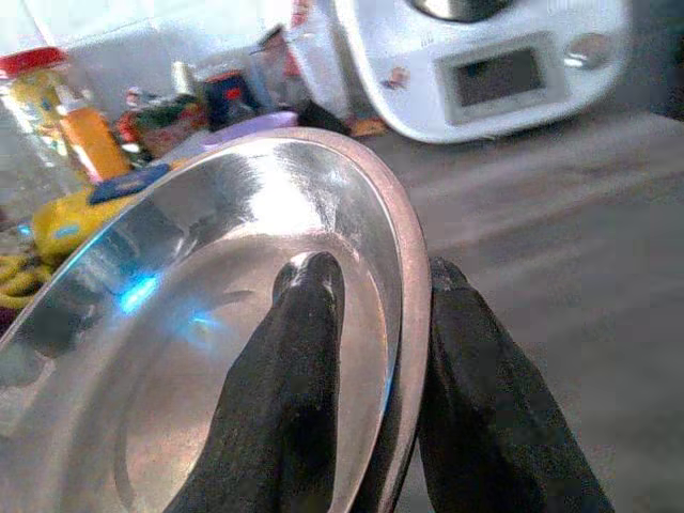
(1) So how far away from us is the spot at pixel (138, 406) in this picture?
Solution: Depth: 0.160 meters.
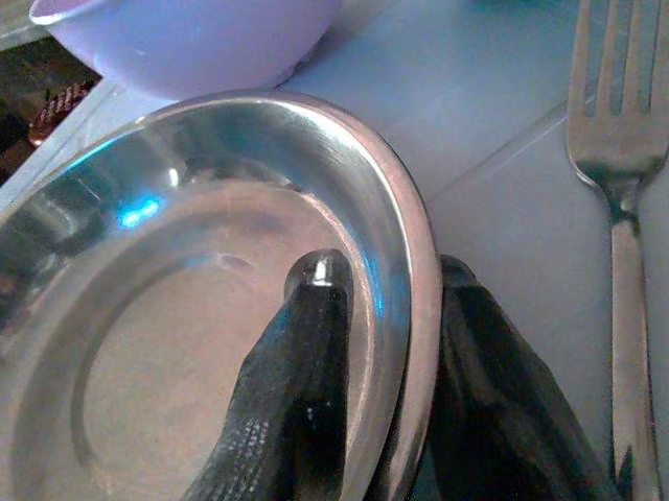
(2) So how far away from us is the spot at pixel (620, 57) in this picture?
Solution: Depth: 0.122 meters.
